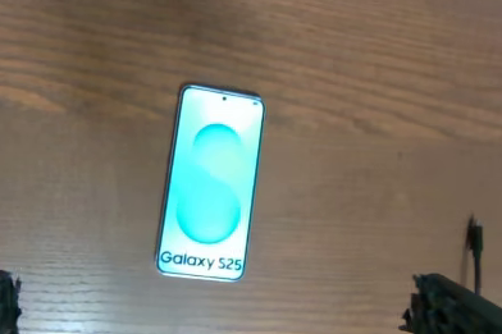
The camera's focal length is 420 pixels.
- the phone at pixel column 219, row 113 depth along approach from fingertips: 24.0 cm
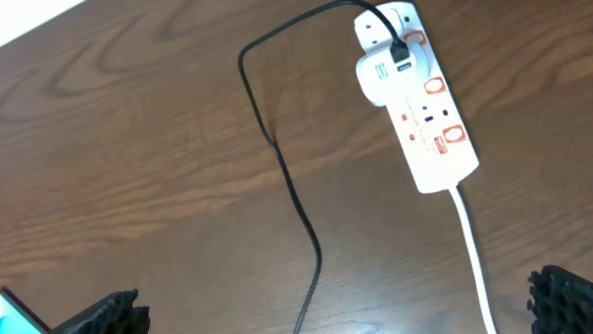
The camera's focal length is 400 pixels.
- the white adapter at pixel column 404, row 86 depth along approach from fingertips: 30.6 cm
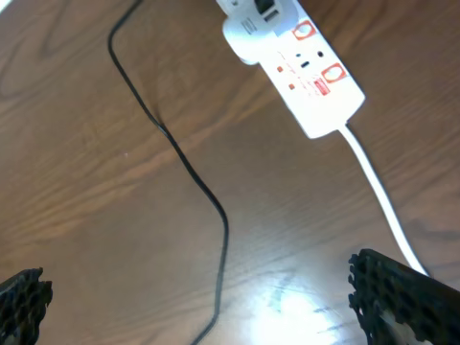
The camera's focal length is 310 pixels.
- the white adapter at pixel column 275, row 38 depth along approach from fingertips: 25.1 cm
